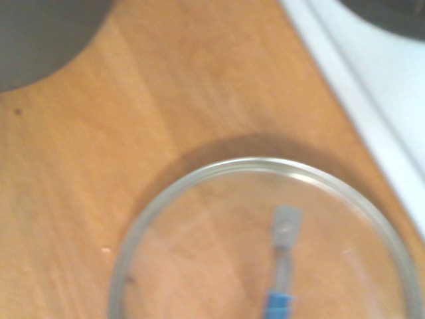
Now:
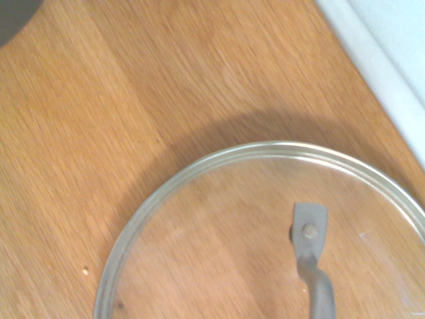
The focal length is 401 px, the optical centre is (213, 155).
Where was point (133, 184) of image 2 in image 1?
[151, 183]
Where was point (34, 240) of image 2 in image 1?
[68, 220]
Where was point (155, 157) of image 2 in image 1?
[169, 163]
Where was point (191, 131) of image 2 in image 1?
[201, 144]
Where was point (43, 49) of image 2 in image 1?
[92, 74]
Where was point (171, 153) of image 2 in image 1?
[183, 161]
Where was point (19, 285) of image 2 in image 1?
[52, 256]
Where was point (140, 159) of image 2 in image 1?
[158, 164]
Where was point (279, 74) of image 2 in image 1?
[276, 106]
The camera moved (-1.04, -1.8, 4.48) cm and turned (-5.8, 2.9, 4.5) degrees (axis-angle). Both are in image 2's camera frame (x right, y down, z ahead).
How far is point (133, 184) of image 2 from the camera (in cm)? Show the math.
Match in image 1: (151, 183)
Lens distortion: small
With the camera's turn undone = (151, 183) rotated by (5.8, -2.9, -4.5) degrees = (131, 148)
Shift in y = 148 − 184 = -36 px
Pixels from centre = 148 − 155 = -7 px
Depth = (focal length × move down − pixels from centre × move ahead) / shift = (401 × (-1.8) − (-7) × 4.48) / (-36) = (-721.8 − (-31.36)) / (-36) = -690.44 / (-36) = 19.2 cm
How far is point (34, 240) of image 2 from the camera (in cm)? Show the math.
Match in image 1: (68, 220)
Lens distortion: small
With the camera's turn undone = (68, 220) rotated by (5.8, -2.9, -4.5) degrees = (51, 192)
Shift in y = 192 − 240 = -48 px
Pixels from centre = 192 − 155 = 37 px
Depth = (focal length × move down − pixels from centre × move ahead) / shift = (401 × (-1.8) − 37 × 4.48) / (-48) = (-721.8 − 165.76) / (-48) = -887.56 / (-48) = 18.5 cm
